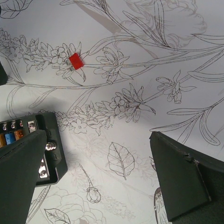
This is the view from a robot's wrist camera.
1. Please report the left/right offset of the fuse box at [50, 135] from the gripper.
Close to 57mm left.
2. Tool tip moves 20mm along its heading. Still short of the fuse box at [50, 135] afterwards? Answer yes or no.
yes
